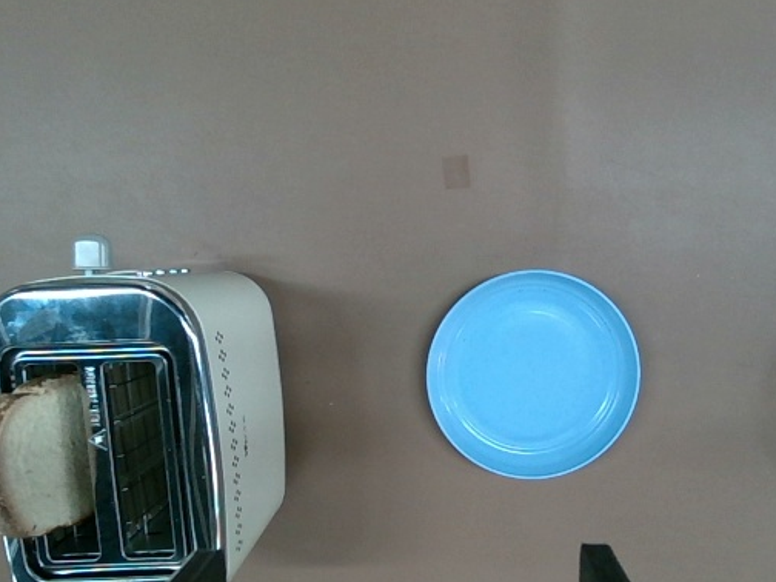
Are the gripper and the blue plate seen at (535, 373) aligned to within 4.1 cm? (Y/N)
N
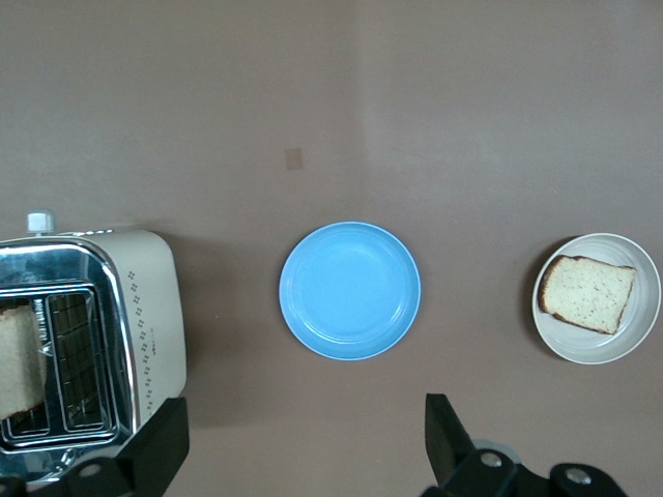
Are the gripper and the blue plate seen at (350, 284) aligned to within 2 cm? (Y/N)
N
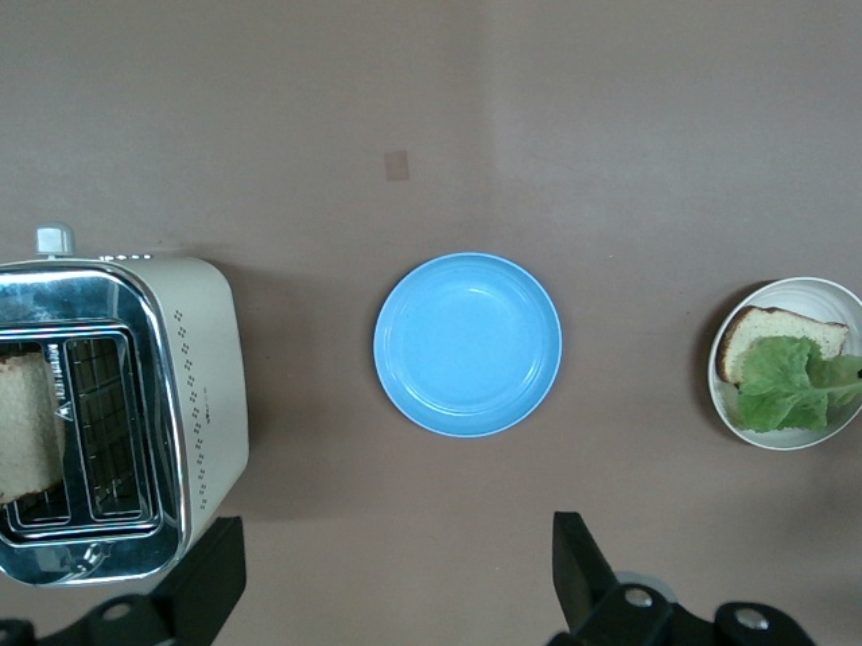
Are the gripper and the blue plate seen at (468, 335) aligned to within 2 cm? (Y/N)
N
